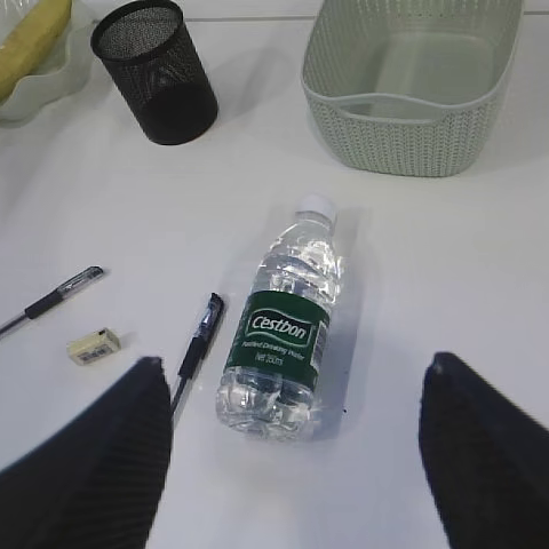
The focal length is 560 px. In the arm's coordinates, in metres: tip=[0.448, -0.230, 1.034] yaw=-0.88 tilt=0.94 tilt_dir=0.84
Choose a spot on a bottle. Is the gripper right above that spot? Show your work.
Bottle: at (279, 331)
Where the gripper would land: (374, 489)
Gap right in the image: about -0.047 m
Gap up in the image: about 0.089 m
Image right, in the arm's axes = (cos(yaw), sin(yaw)) = (cos(-0.88), sin(-0.88)) = (0.637, -0.771)
Image up, in the arm's axes = (-sin(yaw), cos(yaw)) = (0.771, 0.637)
Move = gap right * image right + gap up * image up = -0.047 * (0.637, -0.771) + 0.089 * (0.771, 0.637) = (0.039, 0.093) m
Goal = tip + move = (0.448, -0.230) + (0.039, 0.093) = (0.487, -0.137) m
Distance to move = sqrt(0.039^2 + 0.093^2) = 0.101 m
Lined up (within 0.02 m)? 0.101 >= 0.02, so no
